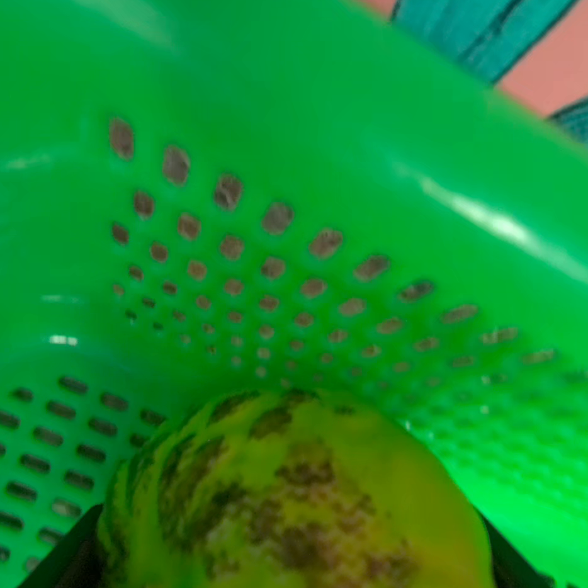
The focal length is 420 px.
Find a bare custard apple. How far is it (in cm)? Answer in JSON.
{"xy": [295, 541], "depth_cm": 5.8}
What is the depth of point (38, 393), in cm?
10.9
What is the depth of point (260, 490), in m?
0.06
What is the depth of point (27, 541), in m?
0.10
